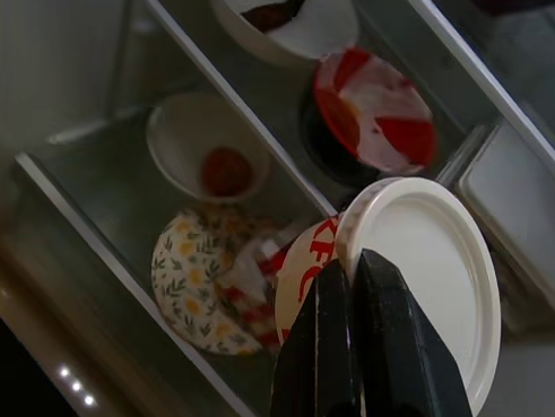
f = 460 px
depth of the floral plate near (202,278)
Roughly is fine. Say it as you would aloud.
Answer:
twenty-one inches
Could you check if point (206,337) is closer to the camera than 30 inches? Write 1 for yes and 0 for no.
Answer:
1
What's the depth to point (485,7)? Roughly is fine. Say it as you would aloud.
Answer:
eleven inches
Which of these is closer to the viewer: point (415,158) or point (416,261)?
Answer:
point (416,261)
How far from the floral plate near (202,278) is point (415,158)? Roughly is fine. Say it as you would aloud.
Answer:
eleven inches
Judge whether point (292,64) lies more than 6 inches away from the camera. Write 1 for yes and 0 for no.
Answer:
1
How far is point (156,24) to point (485,7)? Roughly is fine. Say it as you would aloud.
Answer:
twelve inches
Estimate the distance between the camera and point (156,24). Roughly is fine. Say it as you would aloud.
Answer:
eighteen inches
